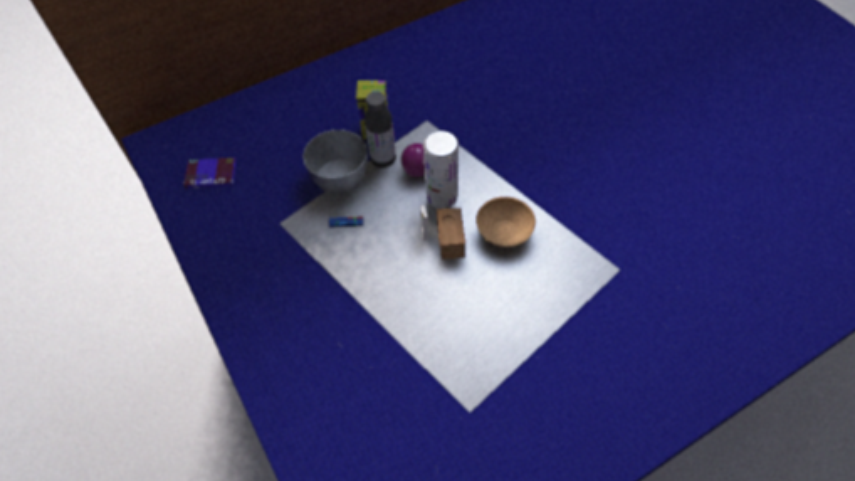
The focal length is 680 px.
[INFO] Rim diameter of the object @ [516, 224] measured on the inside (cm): 8.8
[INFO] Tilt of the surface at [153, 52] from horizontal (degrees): 90
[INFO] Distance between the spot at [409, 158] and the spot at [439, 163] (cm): 11.0
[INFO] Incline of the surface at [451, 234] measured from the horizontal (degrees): 0
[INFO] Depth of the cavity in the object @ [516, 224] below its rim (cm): 2.7
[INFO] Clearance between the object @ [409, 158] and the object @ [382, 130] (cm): 1.7
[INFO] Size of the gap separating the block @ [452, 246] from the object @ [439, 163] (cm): 2.7
